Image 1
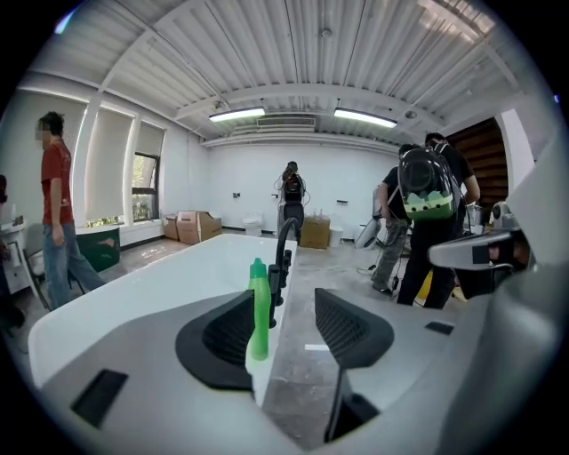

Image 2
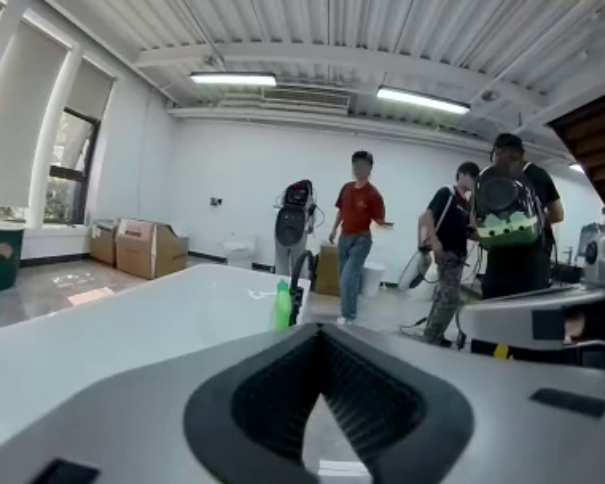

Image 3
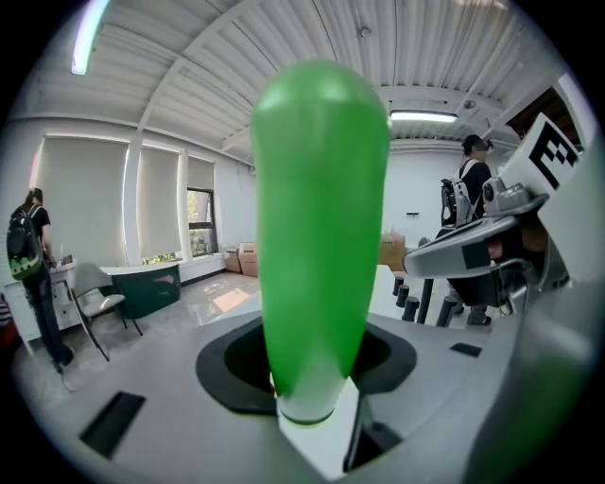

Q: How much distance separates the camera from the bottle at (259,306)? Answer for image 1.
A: roughly 0.20 m
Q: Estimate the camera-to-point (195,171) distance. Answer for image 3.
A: roughly 2.31 m
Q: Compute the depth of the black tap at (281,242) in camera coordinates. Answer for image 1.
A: roughly 0.40 m
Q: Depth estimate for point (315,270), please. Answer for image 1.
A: roughly 1.77 m
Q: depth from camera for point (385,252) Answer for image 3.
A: roughly 2.28 m
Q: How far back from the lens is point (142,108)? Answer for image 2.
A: roughly 2.97 m
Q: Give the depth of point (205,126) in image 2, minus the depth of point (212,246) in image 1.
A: 2.79 m
